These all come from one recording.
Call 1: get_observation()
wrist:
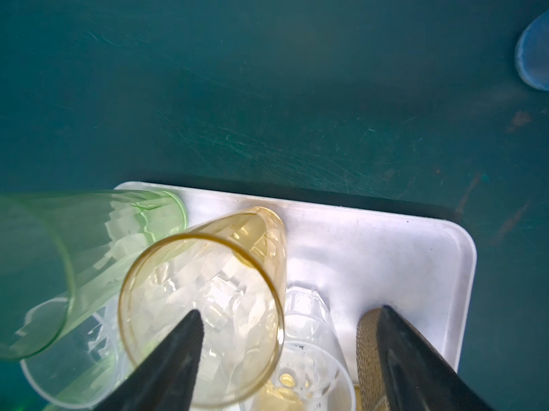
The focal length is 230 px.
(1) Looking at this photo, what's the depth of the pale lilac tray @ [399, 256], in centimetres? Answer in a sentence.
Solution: The range from the camera to the pale lilac tray @ [399, 256] is 24 cm.
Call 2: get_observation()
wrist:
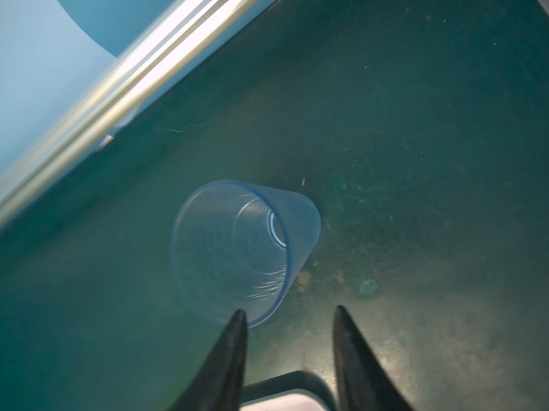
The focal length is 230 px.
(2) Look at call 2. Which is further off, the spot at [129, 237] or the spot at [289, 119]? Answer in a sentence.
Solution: Of the spot at [129, 237] and the spot at [289, 119], the one with the larger depth is the spot at [129, 237].
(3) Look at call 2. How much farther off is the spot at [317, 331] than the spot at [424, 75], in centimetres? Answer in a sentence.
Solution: The camera's distance to the spot at [317, 331] is greater than its distance to the spot at [424, 75] by 5 cm.
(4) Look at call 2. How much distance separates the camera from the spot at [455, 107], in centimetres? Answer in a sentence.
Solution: The distance from the camera to the spot at [455, 107] is 21 cm.
